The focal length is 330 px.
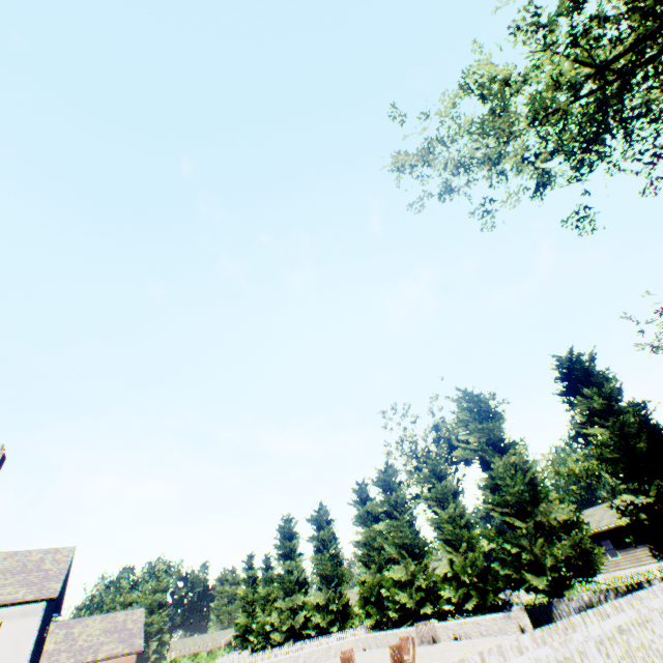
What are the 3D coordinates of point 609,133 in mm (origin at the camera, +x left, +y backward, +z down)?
(-10167, -12117, -7251)

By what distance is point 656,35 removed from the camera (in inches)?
423

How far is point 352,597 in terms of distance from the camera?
57.4m

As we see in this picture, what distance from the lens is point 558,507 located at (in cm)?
1880

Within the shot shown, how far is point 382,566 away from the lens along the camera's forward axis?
93.5 feet

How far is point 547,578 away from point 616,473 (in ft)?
21.2

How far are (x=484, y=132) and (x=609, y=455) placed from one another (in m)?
16.9

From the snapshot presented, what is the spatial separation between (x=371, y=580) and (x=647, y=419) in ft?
79.3

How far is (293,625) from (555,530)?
1295 inches

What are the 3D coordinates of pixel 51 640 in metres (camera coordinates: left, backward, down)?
(32.07, -37.94, 35.39)

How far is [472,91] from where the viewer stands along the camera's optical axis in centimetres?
1308

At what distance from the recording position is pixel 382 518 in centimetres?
2884

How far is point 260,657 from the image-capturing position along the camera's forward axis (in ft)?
80.4

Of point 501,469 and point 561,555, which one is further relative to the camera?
point 501,469

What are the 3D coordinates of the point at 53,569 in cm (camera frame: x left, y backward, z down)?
(2323, -2769, 1986)

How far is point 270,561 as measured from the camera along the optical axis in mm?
45812

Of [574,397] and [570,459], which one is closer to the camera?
[574,397]

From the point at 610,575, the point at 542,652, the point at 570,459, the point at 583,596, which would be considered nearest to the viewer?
the point at 542,652

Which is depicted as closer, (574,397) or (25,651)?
(574,397)

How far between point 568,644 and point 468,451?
60.1 feet

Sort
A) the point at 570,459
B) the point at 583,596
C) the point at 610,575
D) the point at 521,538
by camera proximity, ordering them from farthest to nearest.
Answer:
the point at 570,459 → the point at 610,575 → the point at 521,538 → the point at 583,596

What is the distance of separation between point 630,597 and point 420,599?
2191 centimetres

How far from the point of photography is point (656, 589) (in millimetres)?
7375
